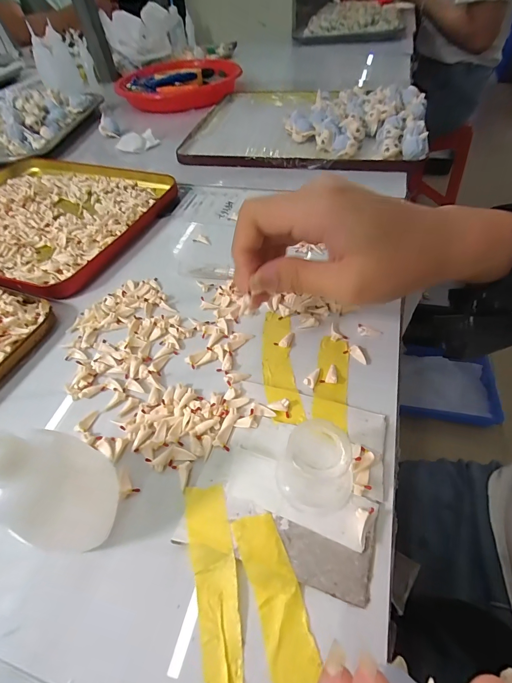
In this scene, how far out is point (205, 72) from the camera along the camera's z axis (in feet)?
2.137

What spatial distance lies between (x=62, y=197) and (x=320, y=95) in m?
0.371

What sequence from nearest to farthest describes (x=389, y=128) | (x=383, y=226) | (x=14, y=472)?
(x=14, y=472) → (x=383, y=226) → (x=389, y=128)

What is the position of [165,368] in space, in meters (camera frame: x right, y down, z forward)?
(-0.062, 0.019, 0.232)

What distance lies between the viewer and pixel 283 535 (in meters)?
0.158

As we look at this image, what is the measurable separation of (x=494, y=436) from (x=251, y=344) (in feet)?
2.995

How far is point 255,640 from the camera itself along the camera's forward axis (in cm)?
13.8

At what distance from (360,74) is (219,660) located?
41.90 inches

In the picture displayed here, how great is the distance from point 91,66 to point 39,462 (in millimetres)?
824

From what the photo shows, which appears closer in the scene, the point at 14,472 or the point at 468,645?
the point at 14,472

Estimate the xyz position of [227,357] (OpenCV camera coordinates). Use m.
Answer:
(-0.019, 0.011, 0.228)

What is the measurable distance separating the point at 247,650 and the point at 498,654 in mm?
163

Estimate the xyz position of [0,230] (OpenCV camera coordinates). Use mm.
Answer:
(-261, -114, 346)

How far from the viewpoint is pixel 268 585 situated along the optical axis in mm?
148

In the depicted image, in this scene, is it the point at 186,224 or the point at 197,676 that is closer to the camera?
the point at 197,676

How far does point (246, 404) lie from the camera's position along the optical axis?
20.5cm

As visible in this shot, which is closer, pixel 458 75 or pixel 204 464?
pixel 204 464

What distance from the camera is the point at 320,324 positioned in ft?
0.792

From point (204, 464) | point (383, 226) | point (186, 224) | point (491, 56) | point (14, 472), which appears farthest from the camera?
point (491, 56)

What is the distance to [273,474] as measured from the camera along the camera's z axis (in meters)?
0.174

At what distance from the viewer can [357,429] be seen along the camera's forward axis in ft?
0.624

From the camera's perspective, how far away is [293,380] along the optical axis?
216 mm

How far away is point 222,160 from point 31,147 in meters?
0.284
